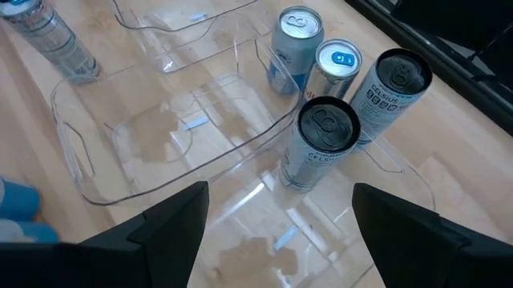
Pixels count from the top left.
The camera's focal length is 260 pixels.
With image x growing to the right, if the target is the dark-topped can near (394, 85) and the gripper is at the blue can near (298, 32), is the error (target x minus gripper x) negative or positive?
positive
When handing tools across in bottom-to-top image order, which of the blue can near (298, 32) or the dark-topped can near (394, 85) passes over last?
the blue can
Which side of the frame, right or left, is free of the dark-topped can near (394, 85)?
left
